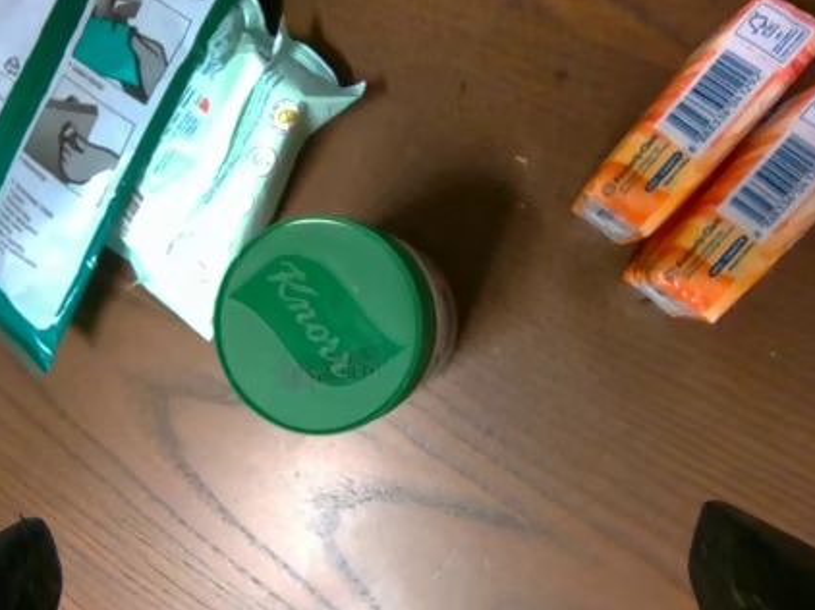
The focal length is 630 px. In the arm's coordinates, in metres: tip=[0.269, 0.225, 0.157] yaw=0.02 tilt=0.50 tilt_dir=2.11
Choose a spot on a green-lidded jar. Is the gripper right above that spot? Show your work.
Green-lidded jar: pixel (323, 325)
Spot straight below the gripper: (469, 422)
Gap right in the picture: about -0.033 m
Gap up in the picture: about 0.039 m
Picture right, in the arm's axes = (cos(yaw), sin(yaw)) = (cos(0.02), sin(0.02)) = (1.000, 0.020)
Picture up, in the arm's axes = (-sin(yaw), cos(yaw)) = (-0.020, 1.000)
Move = gap right * picture right + gap up * picture up = -0.033 * (1.000, 0.020) + 0.039 * (-0.020, 1.000) = (-0.034, 0.038) m
New position = tip + move = (0.269, 0.225) + (-0.034, 0.038) = (0.235, 0.263) m
Distance to move = sqrt((-0.034)^2 + 0.038^2) = 0.051 m
Lined up (within 0.02 m)? 0.051 >= 0.02, so no
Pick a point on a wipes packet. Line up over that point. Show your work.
Wipes packet: pixel (215, 159)
Spot straight below the gripper: (469, 422)
Gap right in the picture: about -0.099 m
Gap up in the picture: about 0.107 m
Picture right, in the arm's axes = (cos(yaw), sin(yaw)) = (cos(0.02), sin(0.02)) = (1.000, 0.020)
Picture up, in the arm's axes = (-sin(yaw), cos(yaw)) = (-0.020, 1.000)
Move = gap right * picture right + gap up * picture up = -0.099 * (1.000, 0.020) + 0.107 * (-0.020, 1.000) = (-0.101, 0.105) m
New position = tip + move = (0.269, 0.225) + (-0.101, 0.105) = (0.168, 0.330) m
Distance to move = sqrt((-0.101)^2 + 0.105^2) = 0.146 m
Already lined up (within 0.02 m)? 0.146 >= 0.02, so no
